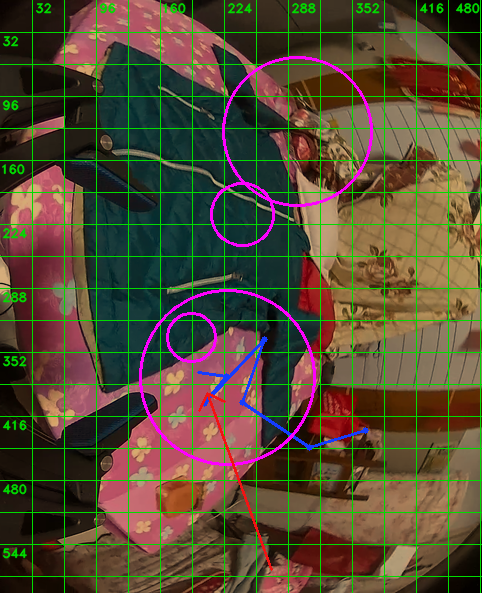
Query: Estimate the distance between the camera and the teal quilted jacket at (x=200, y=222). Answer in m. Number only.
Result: 0.325
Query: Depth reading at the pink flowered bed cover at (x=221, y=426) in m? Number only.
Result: 0.414
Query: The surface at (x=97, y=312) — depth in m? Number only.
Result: 0.215
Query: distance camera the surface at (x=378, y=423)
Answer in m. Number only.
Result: 1.064
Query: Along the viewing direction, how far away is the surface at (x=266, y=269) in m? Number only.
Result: 0.510
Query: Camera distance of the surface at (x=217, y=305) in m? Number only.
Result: 0.360
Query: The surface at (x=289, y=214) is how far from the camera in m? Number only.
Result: 0.651
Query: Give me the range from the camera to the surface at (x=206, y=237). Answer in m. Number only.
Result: 0.337
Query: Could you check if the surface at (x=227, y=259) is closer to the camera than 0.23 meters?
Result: nope
